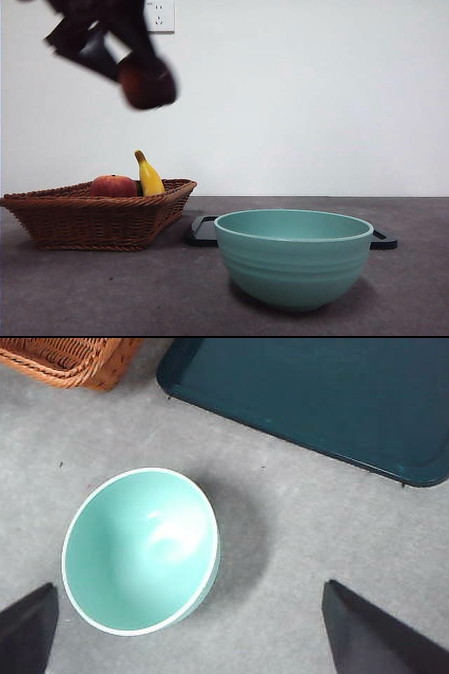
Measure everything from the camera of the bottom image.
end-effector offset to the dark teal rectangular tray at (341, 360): 12 cm right / 2 cm up / 30 cm forward
